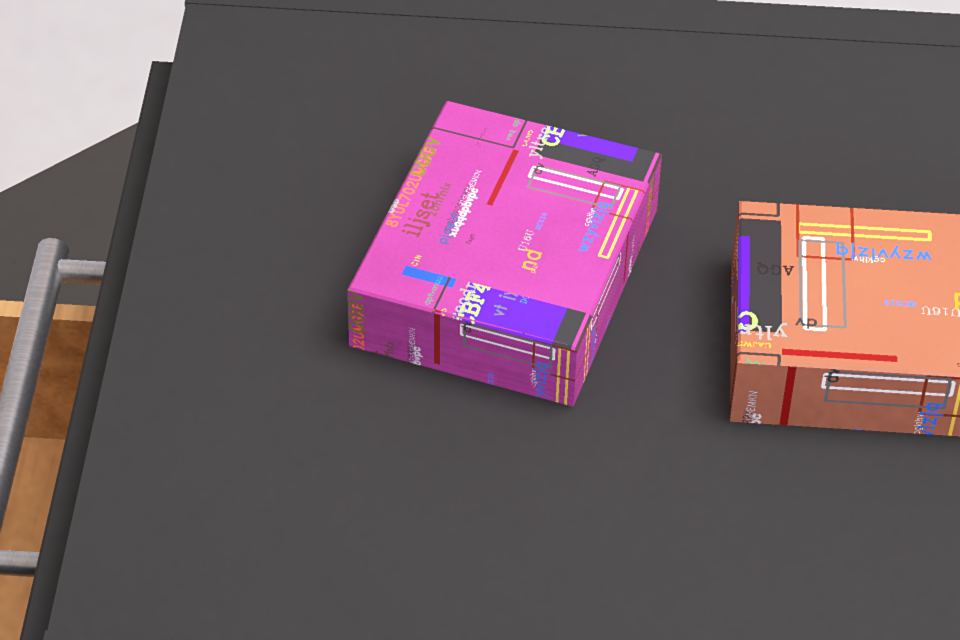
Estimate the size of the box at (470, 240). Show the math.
True size ~ 7.6 cm
Edges: (385, 217), (625, 282)
Apparent size = sqrt((625 - 385)**2 + (282 - 217)**2) = 249 px
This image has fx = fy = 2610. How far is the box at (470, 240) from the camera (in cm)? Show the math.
Distance = focal length * true size / apparent size = 2610 * 7.6 / 249 = 79.7 cm
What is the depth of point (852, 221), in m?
0.791
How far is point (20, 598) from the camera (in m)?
0.994
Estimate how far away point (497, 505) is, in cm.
75.1
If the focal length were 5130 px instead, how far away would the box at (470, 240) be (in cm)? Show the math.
Distance = focal length * true size / apparent size = 5130 * 7.6 / 249 = 156.6 cm
